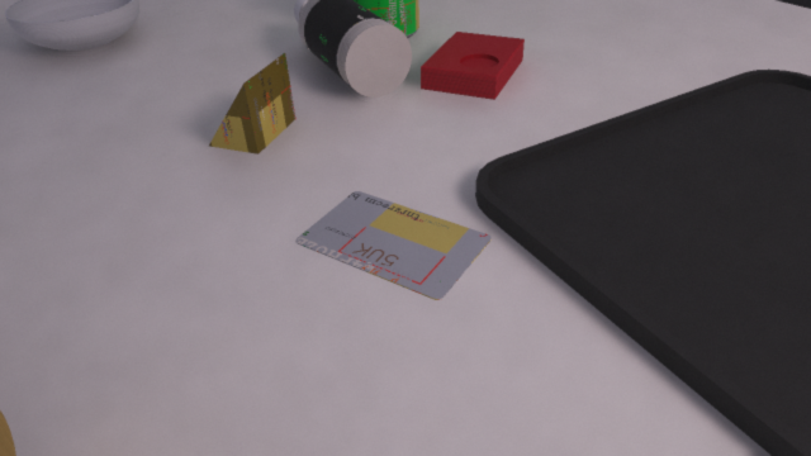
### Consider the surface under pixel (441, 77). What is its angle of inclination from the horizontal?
approx. 90°

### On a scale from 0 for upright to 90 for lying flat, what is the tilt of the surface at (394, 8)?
approx. 0°

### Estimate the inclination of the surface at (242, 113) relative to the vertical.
approx. 1°

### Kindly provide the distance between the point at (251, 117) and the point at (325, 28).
approx. 11.5 centimeters

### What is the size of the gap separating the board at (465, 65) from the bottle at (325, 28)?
approx. 0.7 centimeters

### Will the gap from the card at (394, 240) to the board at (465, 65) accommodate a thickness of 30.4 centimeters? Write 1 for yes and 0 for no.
0

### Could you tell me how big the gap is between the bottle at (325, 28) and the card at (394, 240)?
approx. 11.6 centimeters

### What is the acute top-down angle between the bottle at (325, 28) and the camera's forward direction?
approx. 26°

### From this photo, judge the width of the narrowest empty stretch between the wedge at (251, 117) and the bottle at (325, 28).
approx. 4.0 centimeters

